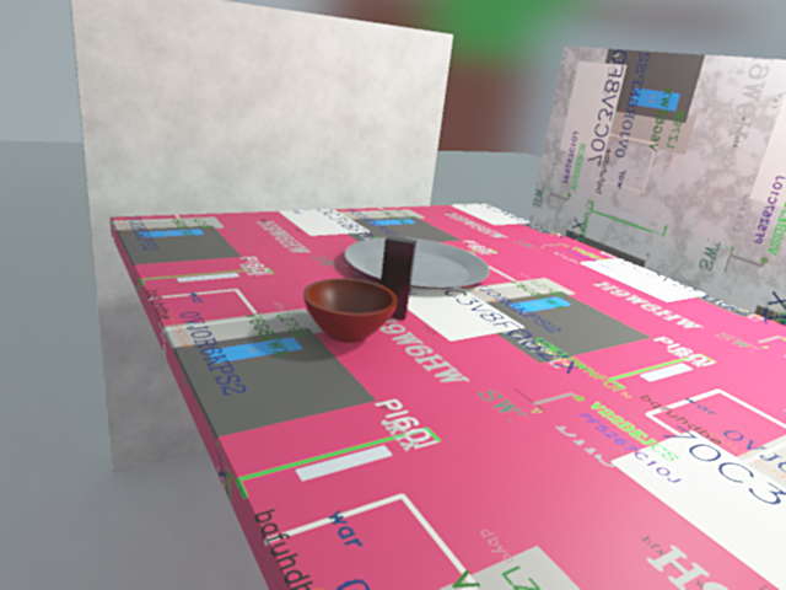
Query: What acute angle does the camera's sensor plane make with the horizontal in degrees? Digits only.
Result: 68
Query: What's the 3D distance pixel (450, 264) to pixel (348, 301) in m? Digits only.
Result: 0.24
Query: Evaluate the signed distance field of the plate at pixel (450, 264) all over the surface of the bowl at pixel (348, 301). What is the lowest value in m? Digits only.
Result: 0.09
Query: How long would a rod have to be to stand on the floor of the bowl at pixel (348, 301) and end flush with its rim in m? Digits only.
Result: 0.04
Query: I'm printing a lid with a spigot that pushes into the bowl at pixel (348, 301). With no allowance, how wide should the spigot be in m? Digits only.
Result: 0.08
